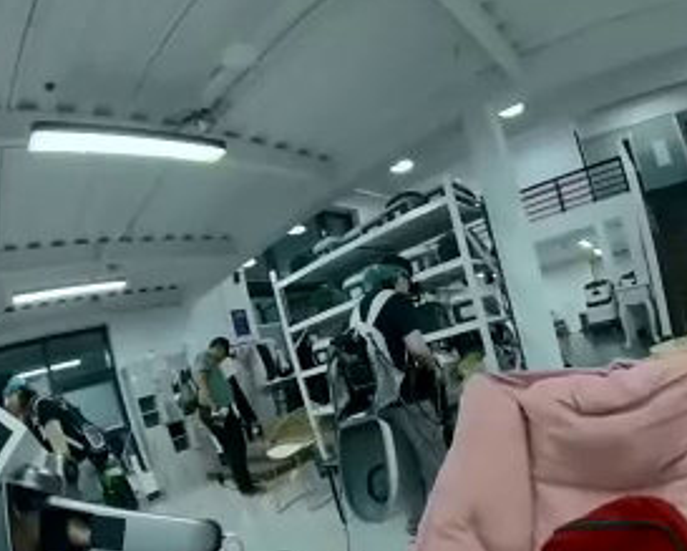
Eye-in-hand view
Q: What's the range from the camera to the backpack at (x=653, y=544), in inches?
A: 10.0 in
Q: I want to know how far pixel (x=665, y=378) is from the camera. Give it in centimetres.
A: 44.3 cm
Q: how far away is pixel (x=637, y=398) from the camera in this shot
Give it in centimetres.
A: 46.4 cm
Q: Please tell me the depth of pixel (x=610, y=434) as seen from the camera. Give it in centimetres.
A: 47.3 cm
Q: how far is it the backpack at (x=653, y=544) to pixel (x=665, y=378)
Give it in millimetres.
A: 299 mm
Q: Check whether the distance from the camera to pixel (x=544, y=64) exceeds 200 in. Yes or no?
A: no
